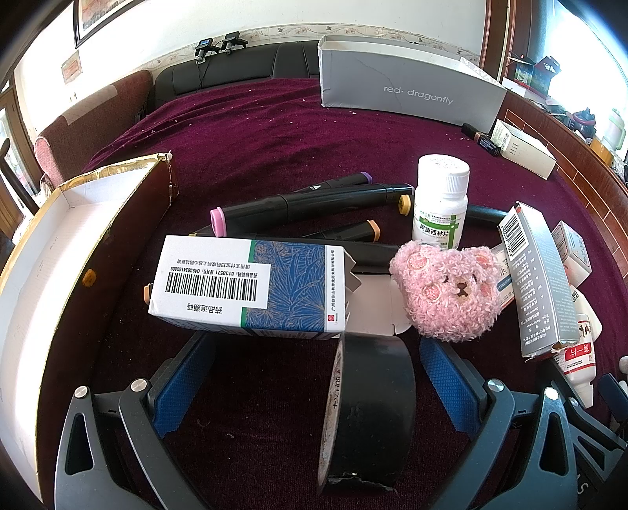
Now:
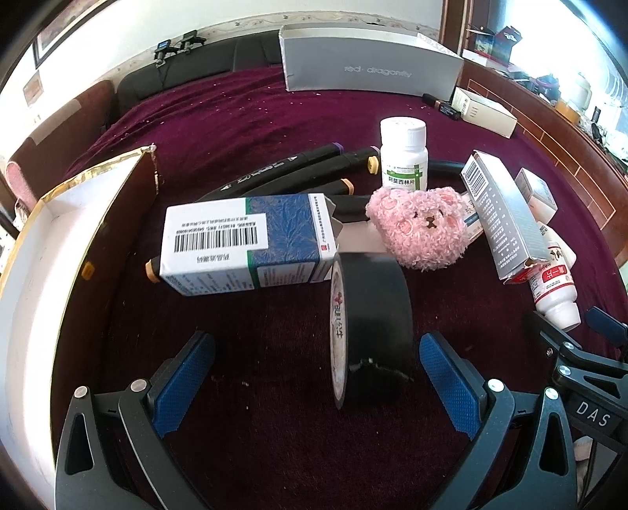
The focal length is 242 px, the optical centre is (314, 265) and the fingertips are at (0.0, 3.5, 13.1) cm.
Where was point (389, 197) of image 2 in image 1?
[419, 254]
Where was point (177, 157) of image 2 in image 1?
[199, 165]
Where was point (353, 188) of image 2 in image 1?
[379, 233]
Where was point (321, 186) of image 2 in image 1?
[344, 229]
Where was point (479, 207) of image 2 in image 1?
[513, 269]
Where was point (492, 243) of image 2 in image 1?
[522, 314]
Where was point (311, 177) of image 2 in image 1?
[335, 210]
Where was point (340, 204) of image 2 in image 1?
[361, 255]
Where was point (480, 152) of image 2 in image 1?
[523, 204]
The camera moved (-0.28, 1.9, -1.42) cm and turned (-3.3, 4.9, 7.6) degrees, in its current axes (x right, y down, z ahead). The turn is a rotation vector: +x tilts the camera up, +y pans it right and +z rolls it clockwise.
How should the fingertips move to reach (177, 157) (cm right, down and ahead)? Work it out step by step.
Match in image 1: (199, 165)
Lens distortion: too large to triangulate
Depth by eye ≈ 20.8 cm
Right of the camera ≈ -14.6 cm
Down from the camera ≈ -11.4 cm
From the fingertips = (right, down, depth) - fingertips = (-14.6, -11.4, 20.8) - (0.0, 3.5, 13.1) = (-14.6, -14.9, 7.7) cm
Between the fingers? no
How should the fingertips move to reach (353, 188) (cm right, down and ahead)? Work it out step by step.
Match in image 1: (379, 233)
Lens distortion: too large to triangulate
Depth by eye ≈ 15.4 cm
Right of the camera ≈ 2.5 cm
Down from the camera ≈ -5.1 cm
From the fingertips = (right, down, depth) - fingertips = (2.5, -5.1, 15.4) - (0.0, 3.5, 13.1) = (2.5, -8.6, 2.3) cm
Between the fingers? no
